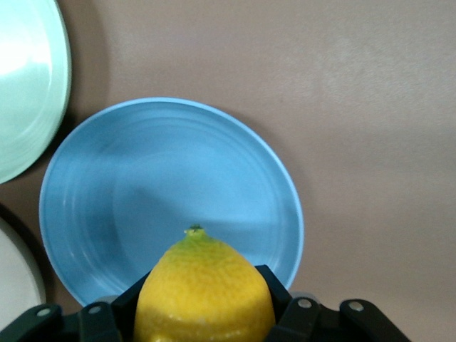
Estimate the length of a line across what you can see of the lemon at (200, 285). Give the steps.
Real size: about 5.2 cm
Edges: (143, 285), (267, 285)
Size in pixels = 267 - 143 = 124 px
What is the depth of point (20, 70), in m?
0.198
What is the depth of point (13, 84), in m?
0.201
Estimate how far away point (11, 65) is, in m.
0.197
